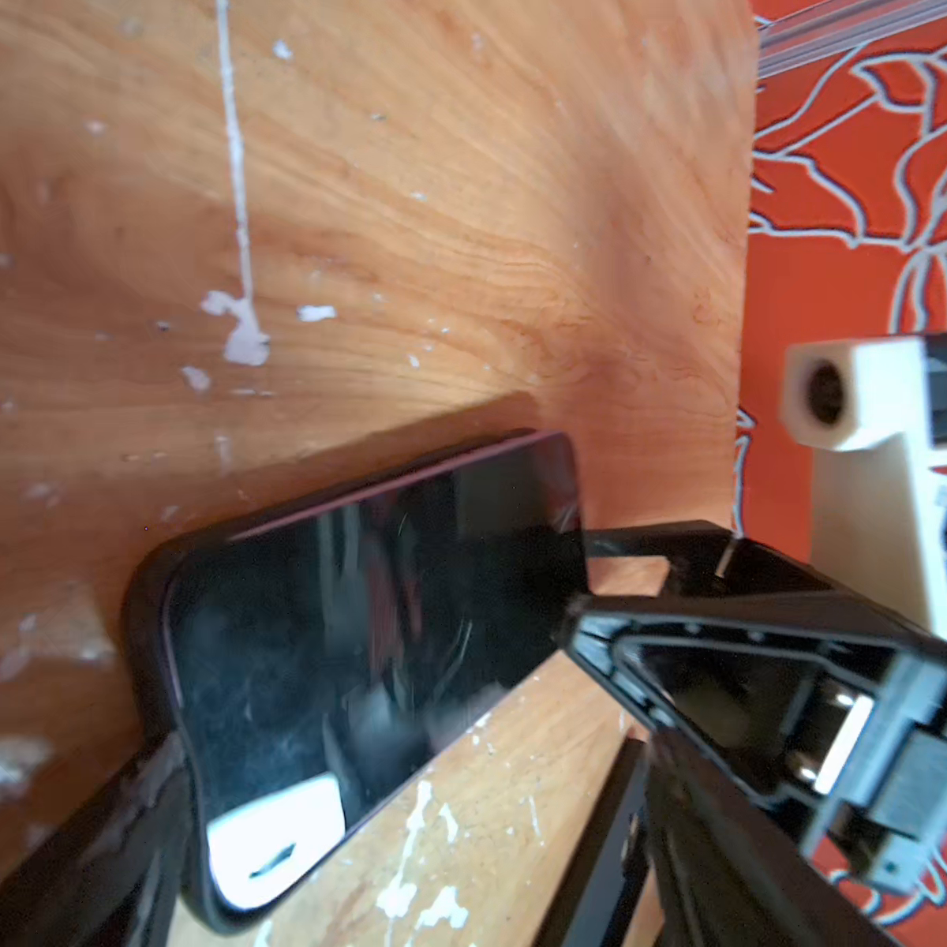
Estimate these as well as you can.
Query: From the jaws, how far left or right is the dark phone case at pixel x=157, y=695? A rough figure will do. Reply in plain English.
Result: Lining my fingers up with the dark phone case takes a sideways move of 4 cm left.
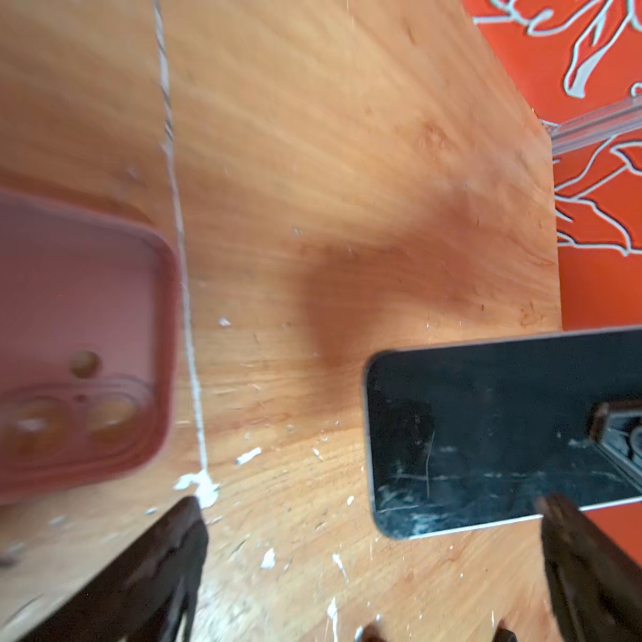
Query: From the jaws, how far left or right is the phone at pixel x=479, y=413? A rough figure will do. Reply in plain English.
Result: Lining my fingers up with the phone at pixel x=479, y=413 takes a sideways move of 5 cm right.
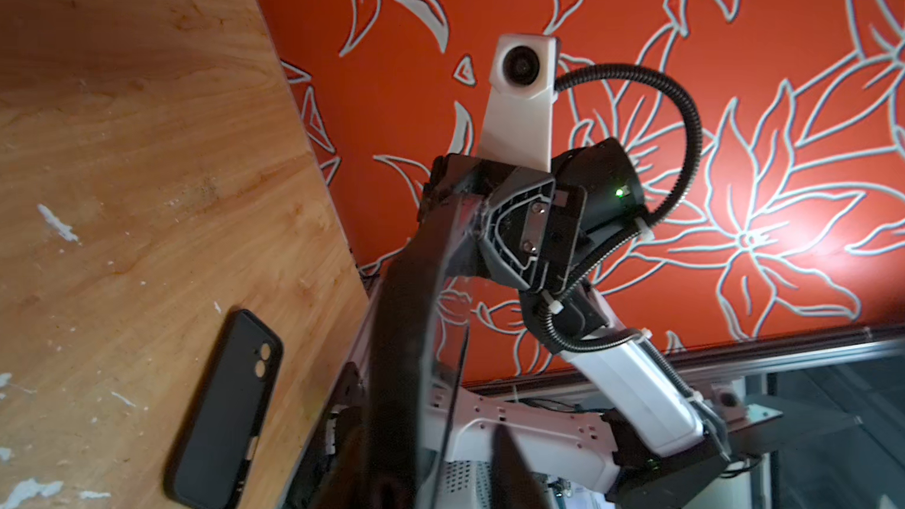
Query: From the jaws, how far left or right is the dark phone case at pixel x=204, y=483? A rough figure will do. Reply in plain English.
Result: Lining my fingers up with the dark phone case takes a sideways move of 17 cm left.
